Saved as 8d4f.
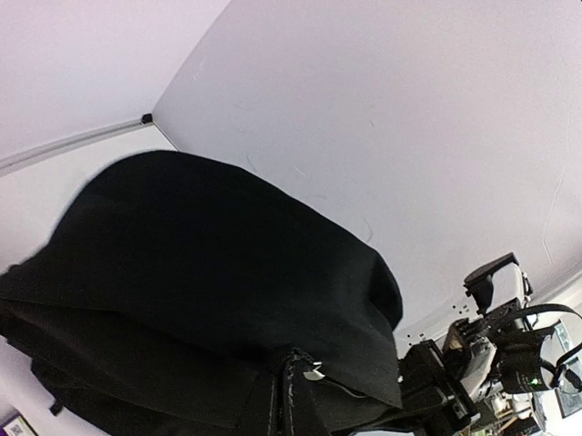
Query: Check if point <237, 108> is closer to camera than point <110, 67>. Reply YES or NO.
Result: NO.
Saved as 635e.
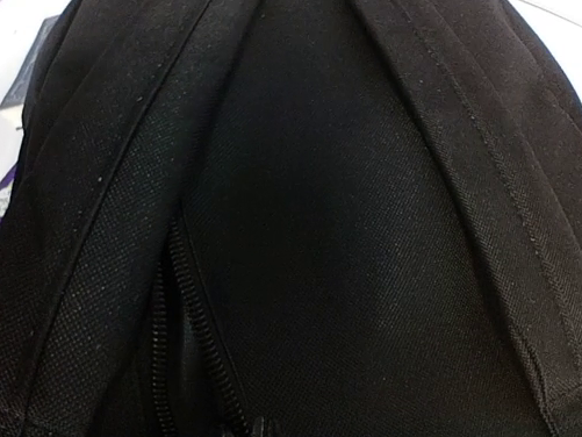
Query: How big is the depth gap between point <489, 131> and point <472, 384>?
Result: 41 millimeters.
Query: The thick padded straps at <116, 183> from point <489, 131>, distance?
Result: 149 millimeters.
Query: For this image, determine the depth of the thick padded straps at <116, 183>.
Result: 109 millimeters.
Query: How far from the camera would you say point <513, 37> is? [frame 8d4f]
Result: 431 millimeters.
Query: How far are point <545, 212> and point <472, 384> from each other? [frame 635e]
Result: 77 millimeters.
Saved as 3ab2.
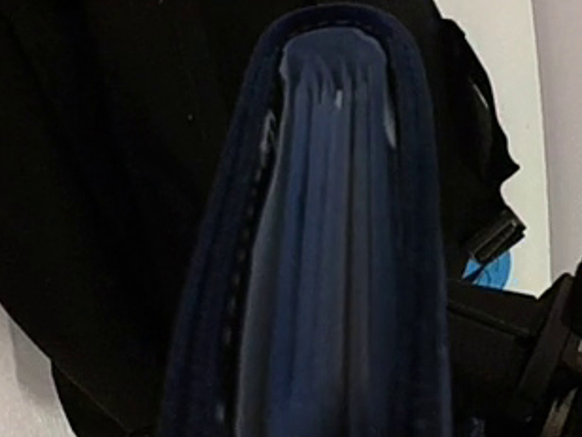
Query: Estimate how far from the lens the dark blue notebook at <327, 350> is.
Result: 56 millimeters.
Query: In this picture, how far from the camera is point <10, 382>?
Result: 277 millimeters.
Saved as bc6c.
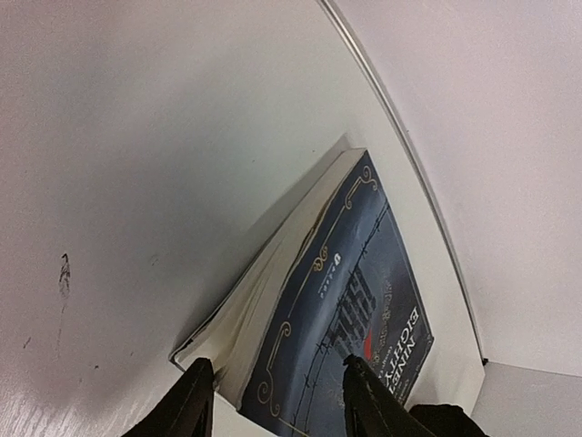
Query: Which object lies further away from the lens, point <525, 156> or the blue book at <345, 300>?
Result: Point <525, 156>.
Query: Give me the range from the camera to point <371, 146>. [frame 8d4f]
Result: 632 millimeters.
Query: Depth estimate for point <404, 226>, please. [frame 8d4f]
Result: 677 millimeters.
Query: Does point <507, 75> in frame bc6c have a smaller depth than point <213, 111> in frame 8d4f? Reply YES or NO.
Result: YES.
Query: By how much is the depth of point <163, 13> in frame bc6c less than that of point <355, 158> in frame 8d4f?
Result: 549 millimeters.
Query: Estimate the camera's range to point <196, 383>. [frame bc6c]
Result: 73 millimeters.
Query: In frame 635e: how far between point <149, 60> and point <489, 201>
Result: 141 millimeters.
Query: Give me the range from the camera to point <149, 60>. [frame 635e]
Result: 136 millimeters.
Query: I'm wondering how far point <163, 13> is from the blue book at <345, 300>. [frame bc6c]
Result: 162 millimeters.
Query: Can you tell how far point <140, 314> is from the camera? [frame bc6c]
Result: 104 millimeters.
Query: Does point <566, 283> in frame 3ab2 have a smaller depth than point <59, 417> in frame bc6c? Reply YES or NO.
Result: NO.
